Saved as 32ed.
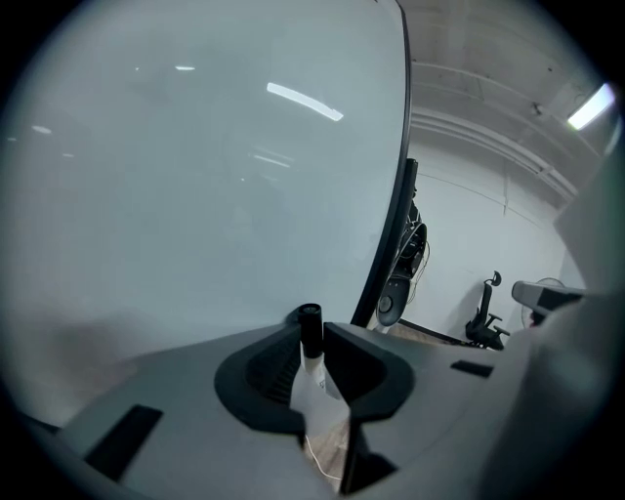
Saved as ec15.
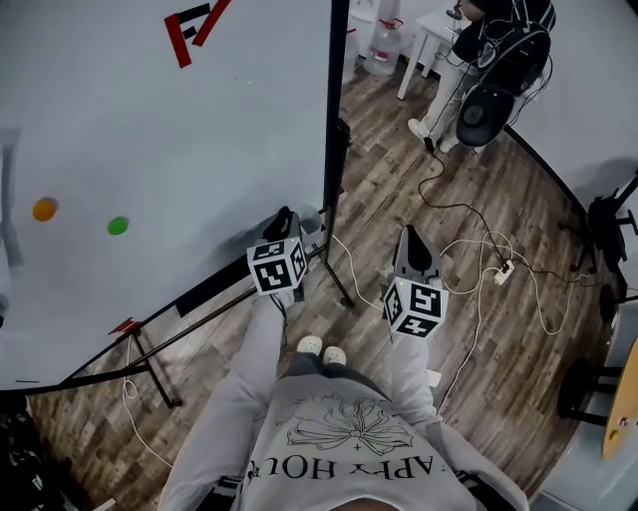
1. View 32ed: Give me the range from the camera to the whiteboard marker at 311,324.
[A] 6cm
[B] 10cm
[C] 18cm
B
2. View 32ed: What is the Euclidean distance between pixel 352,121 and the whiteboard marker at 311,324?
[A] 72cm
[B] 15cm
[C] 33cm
B
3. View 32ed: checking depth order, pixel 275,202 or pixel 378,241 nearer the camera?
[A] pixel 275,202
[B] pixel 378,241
A
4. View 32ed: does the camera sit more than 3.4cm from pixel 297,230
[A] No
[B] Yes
B
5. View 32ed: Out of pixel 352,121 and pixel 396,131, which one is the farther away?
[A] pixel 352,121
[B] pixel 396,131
B
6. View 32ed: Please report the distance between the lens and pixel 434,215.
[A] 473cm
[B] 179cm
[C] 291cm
B
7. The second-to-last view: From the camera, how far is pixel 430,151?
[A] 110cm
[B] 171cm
B
